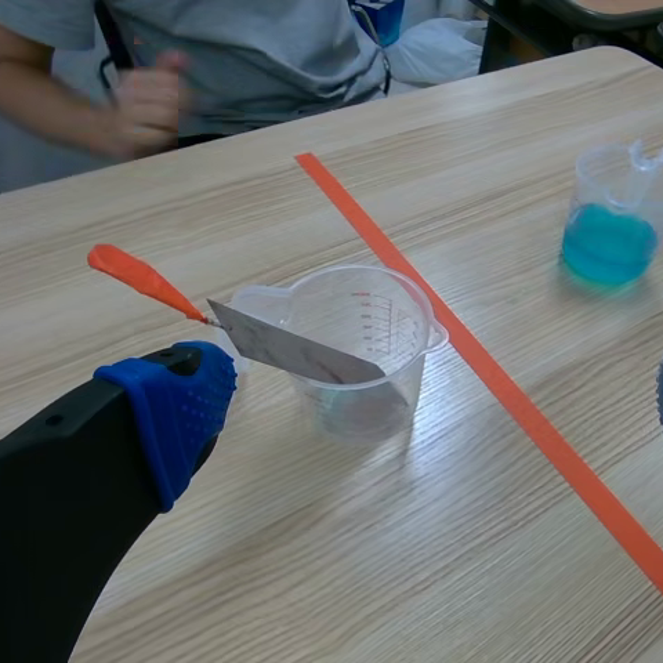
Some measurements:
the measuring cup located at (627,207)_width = 0.083 metres
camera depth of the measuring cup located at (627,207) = 0.401 metres
